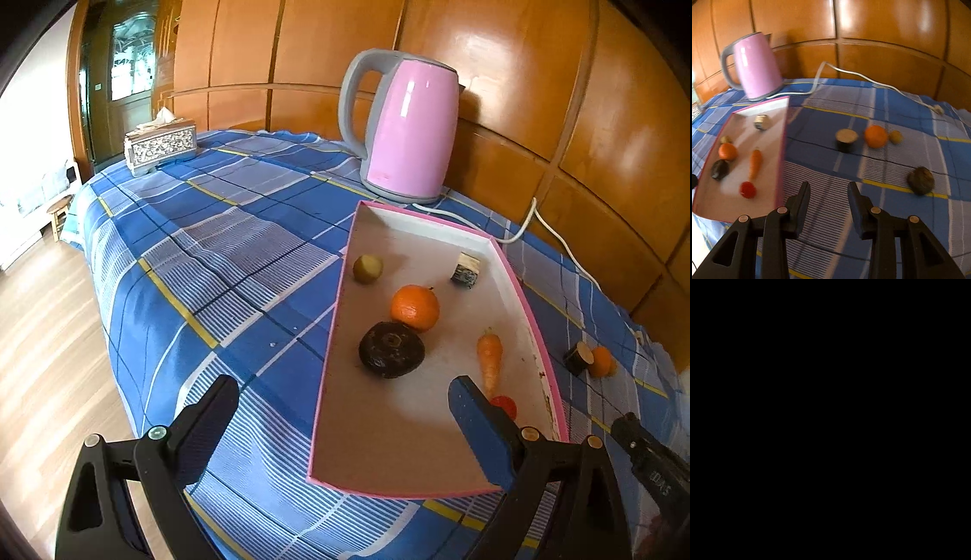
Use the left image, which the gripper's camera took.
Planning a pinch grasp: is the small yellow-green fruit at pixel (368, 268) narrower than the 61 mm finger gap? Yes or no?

yes

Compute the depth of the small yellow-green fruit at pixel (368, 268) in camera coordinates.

23.1 cm

